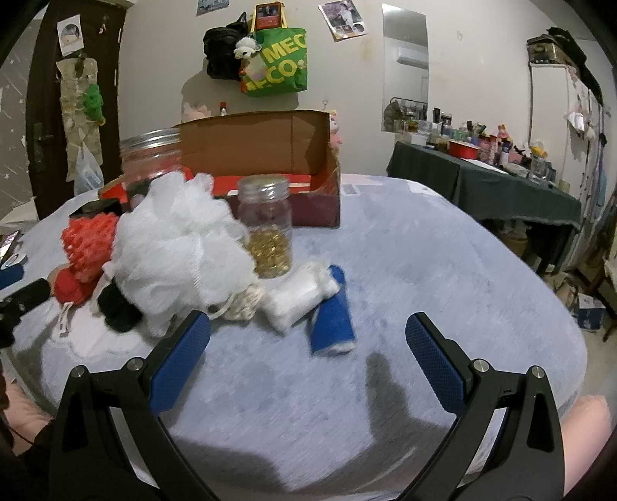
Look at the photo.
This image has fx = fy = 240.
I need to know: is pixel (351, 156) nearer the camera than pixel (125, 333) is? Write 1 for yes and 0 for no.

0

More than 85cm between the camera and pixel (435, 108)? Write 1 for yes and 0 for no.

1

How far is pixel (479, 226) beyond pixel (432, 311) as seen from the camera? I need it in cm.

about 13.9cm

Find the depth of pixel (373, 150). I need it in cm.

about 129.2cm

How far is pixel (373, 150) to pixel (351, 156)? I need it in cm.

about 13.6cm

